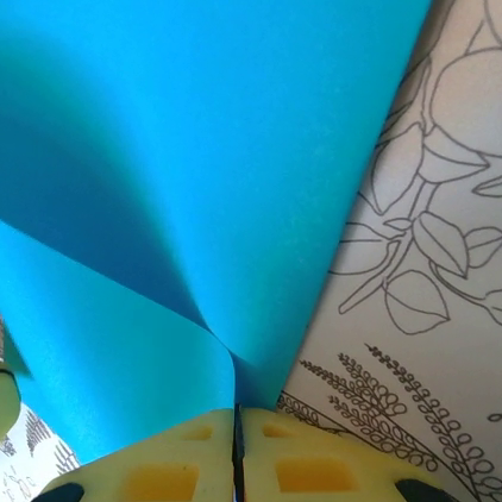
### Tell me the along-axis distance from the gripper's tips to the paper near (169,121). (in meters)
Approximately 0.012 m.

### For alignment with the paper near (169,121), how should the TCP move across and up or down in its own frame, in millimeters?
It's 12 mm left and 58 mm up in the gripper's frame.

